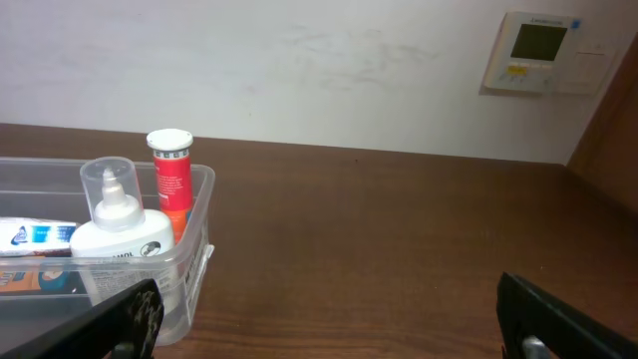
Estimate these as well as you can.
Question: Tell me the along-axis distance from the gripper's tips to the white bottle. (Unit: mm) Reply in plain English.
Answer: 110 millimetres more.

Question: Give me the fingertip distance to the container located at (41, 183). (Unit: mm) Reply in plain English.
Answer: It's 324 millimetres.

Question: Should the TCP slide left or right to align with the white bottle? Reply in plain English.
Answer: Left for the white bottle.

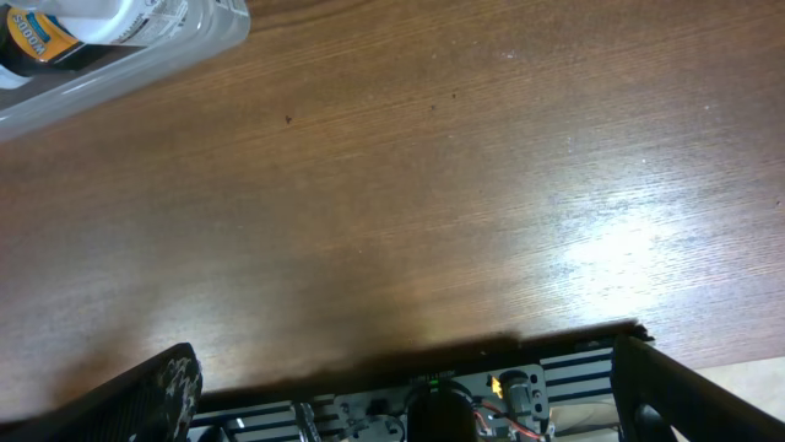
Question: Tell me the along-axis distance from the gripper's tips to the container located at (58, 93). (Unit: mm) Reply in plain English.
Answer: 261 millimetres more.

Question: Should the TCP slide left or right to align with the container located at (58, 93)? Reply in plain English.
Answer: Left for the container located at (58, 93).

